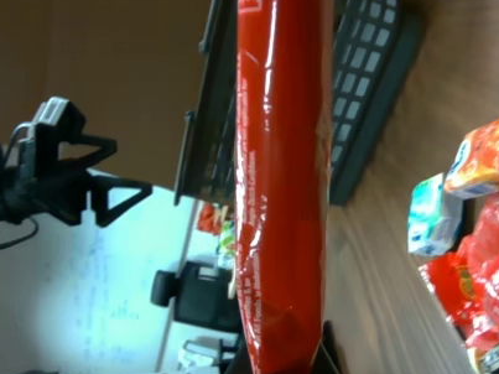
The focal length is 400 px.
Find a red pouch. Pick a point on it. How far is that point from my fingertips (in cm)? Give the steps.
Where the fingertips would meet: pixel (282, 351), depth ≈ 9.5 cm
Red pouch: pixel (282, 126), depth ≈ 5.7 cm
Ahead = object depth − fingertip depth = 5.7 − 9.5 = -3.8 cm
Right of the fingertips ≈ 0.0 cm
Down from the fingertips ≈ -4.6 cm
Distance = √(ahead² + right² + down²) = √((-3.8)² + 0.0² + (-4.6)²) = 6.0 cm
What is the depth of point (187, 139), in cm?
56.1
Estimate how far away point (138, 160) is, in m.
0.863
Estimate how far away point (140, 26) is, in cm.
79.7
